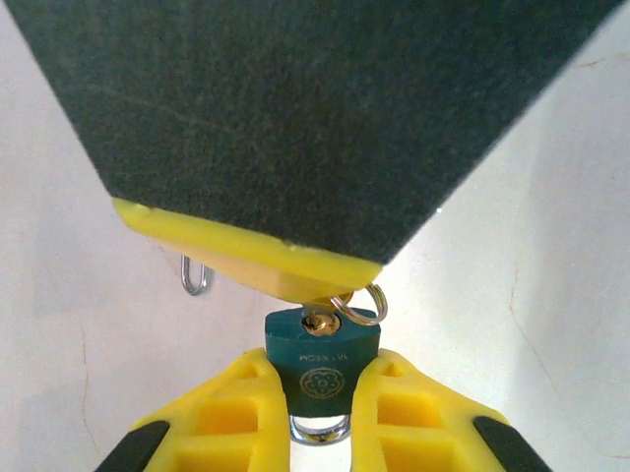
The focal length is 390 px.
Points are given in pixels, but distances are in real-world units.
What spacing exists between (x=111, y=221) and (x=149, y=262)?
0.156 feet

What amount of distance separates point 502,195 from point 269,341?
12.2 centimetres

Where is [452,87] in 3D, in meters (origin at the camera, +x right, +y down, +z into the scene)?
(0.012, -0.013, 0.034)

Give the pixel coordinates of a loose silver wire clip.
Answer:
(194, 276)

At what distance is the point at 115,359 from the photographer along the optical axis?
275mm

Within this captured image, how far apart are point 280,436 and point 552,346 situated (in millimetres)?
136

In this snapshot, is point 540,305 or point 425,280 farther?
point 425,280

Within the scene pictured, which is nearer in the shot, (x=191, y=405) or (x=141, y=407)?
(x=191, y=405)

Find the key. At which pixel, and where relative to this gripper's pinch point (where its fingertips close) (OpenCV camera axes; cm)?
[317,317], offset (-0.1, -1.7, -0.9)

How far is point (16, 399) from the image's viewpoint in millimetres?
339

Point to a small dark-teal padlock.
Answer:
(321, 346)

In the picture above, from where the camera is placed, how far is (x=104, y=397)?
0.282m

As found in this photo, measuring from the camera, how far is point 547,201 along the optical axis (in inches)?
5.97

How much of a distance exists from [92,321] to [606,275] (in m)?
0.315

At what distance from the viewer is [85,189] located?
0.946ft

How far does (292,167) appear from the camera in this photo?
0.041 meters

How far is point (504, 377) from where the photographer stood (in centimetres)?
16.0

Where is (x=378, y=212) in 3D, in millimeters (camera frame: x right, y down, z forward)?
(7, -2, 43)

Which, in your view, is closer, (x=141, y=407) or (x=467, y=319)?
(x=467, y=319)

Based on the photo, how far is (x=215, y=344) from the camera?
23.2 cm
